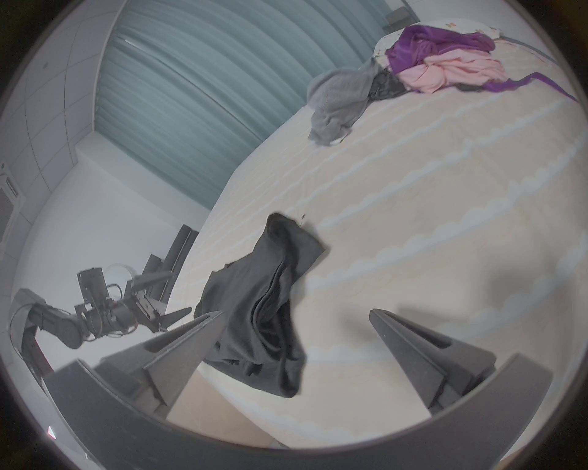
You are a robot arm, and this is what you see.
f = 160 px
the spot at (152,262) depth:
1.8 metres
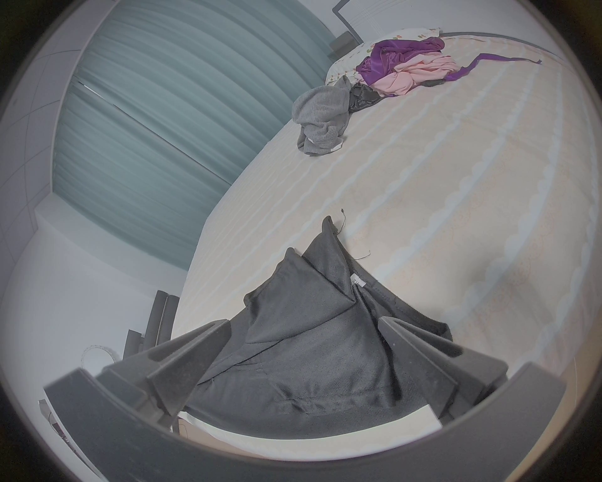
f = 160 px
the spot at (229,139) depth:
1.3 metres
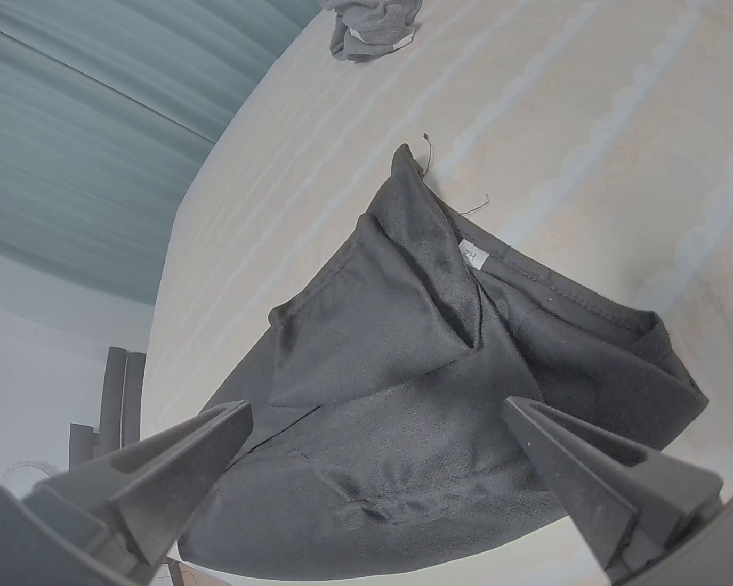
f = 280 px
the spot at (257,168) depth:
0.5 metres
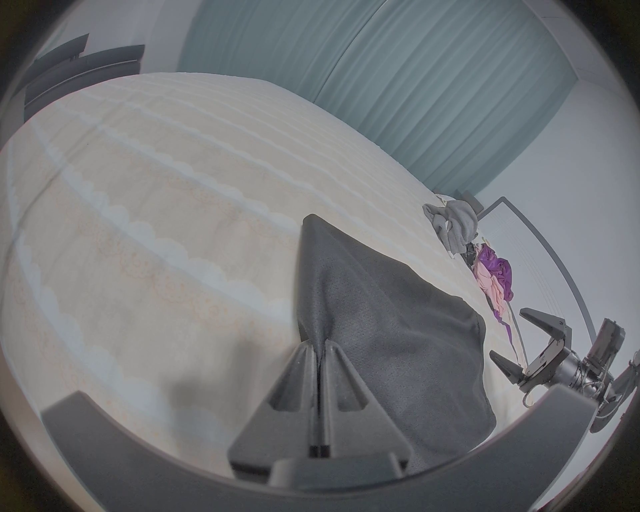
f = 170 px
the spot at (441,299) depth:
0.2 metres
